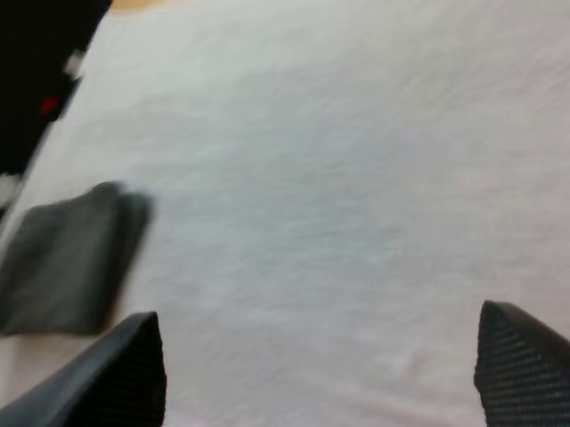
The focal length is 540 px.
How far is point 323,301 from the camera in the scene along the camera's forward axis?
0.433m

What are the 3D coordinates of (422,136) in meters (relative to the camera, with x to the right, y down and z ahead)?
(0.109, -0.071, 0.452)

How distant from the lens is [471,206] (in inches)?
16.00

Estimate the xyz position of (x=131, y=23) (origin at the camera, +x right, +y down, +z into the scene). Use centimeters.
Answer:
(-22.3, -27.7, 76.2)

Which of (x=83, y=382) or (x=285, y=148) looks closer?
(x=83, y=382)

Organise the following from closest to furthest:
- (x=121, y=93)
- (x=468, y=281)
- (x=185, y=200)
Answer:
(x=468, y=281) < (x=185, y=200) < (x=121, y=93)

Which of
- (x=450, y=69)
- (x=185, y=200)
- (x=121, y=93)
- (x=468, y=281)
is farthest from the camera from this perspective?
(x=121, y=93)

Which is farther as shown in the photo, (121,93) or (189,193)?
(121,93)

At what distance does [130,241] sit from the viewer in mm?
574

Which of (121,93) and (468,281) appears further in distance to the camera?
(121,93)

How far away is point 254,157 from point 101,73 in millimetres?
334

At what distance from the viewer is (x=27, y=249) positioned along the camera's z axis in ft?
2.009

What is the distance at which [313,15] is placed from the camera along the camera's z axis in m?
0.581

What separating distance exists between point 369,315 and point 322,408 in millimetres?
76

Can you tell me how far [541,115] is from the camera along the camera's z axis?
1.342 feet

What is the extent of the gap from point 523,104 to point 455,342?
191 mm

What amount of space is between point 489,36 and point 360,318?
0.857 feet

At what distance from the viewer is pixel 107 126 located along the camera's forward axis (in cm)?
68.6

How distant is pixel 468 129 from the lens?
434mm

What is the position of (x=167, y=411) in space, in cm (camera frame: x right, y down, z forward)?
(-10.4, 16.0, 46.1)

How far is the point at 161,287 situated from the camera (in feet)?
1.724

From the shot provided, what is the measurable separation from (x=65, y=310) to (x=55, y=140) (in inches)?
11.39

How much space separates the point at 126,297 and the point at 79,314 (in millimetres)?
48
